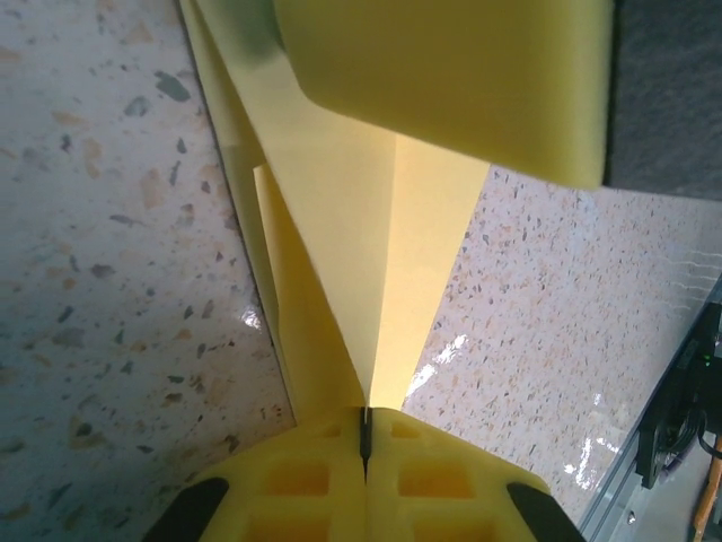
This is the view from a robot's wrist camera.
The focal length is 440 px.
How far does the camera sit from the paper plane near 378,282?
92 millimeters
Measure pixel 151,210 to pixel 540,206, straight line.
124 millimeters
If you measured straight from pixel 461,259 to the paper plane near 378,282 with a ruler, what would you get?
39 millimeters
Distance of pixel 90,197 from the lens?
59 millimeters
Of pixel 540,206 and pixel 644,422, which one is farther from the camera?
pixel 644,422
